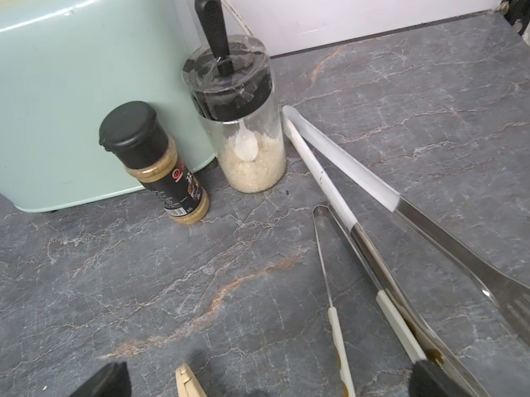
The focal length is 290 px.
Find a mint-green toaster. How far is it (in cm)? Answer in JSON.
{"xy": [4, 78], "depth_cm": 19.0}
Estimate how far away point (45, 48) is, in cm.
18.2
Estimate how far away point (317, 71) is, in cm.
35.8
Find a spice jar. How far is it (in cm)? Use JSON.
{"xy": [133, 137], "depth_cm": 18.9}
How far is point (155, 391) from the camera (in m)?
0.21
